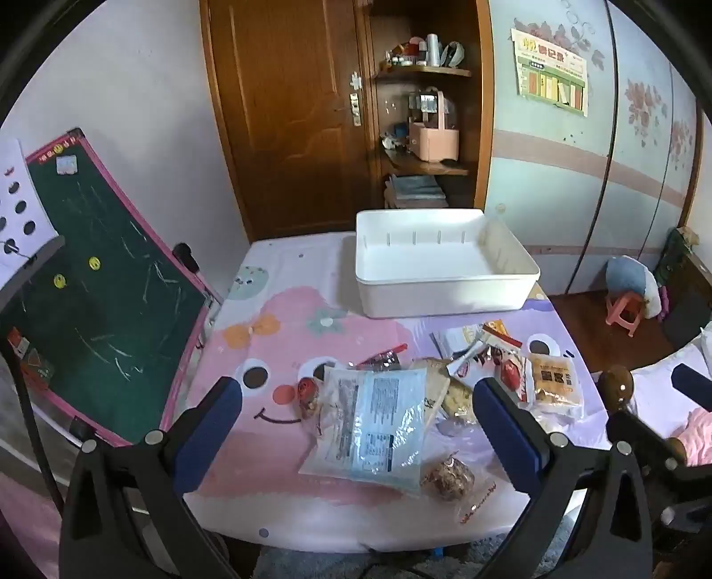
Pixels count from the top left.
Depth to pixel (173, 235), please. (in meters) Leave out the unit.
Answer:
0.972
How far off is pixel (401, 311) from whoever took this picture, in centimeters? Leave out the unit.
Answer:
44.4
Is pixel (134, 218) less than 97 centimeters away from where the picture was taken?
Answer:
yes
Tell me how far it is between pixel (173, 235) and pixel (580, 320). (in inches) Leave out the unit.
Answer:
86.0
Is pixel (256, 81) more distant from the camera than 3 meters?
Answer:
no
